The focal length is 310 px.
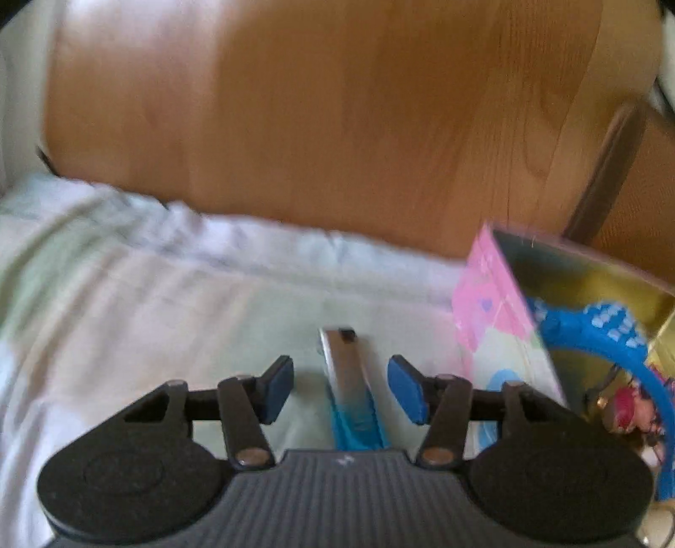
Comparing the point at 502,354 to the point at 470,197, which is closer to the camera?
the point at 502,354

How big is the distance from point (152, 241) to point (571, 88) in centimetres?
39.9

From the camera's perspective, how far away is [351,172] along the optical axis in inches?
10.79

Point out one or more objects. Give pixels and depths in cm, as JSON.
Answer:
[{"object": "lighter", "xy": [354, 396], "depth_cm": 14.6}]

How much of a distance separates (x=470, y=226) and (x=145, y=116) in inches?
14.33

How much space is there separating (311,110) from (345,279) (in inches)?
5.92

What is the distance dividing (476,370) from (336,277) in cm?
12.1

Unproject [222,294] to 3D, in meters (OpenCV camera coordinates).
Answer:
(-0.080, 0.003, 0.195)

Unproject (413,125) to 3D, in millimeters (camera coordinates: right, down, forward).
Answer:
(59, -140, 239)

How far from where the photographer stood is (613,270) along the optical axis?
0.720ft

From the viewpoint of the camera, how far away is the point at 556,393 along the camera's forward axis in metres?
0.08

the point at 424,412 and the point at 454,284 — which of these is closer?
the point at 424,412

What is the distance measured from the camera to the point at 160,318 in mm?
169

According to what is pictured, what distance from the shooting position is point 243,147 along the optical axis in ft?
0.88

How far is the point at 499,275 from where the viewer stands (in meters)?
0.17

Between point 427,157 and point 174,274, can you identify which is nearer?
point 174,274

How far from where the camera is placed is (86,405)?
111 mm

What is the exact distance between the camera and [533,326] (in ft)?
0.39
